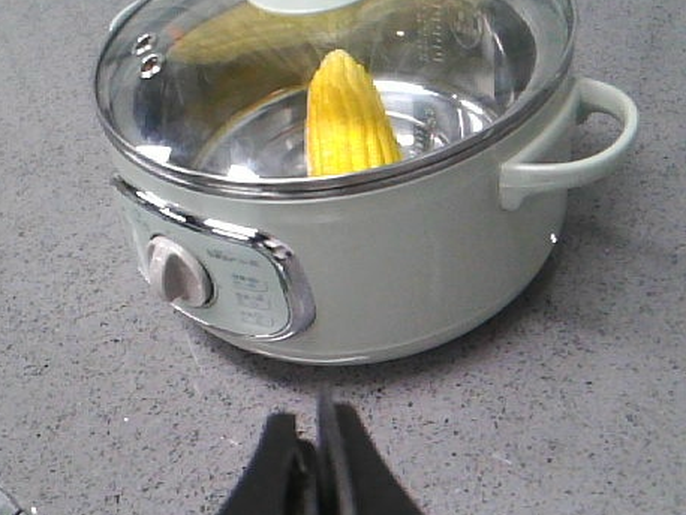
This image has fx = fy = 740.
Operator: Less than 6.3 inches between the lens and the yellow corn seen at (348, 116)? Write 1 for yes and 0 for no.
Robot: 0
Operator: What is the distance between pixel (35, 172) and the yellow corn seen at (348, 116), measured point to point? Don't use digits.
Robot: Eleven inches
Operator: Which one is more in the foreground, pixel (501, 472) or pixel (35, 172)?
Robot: Pixel (501, 472)
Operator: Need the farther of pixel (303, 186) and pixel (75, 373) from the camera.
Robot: Pixel (75, 373)
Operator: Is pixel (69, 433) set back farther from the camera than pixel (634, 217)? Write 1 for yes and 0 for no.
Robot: 0
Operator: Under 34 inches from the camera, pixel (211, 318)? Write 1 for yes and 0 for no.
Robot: 1
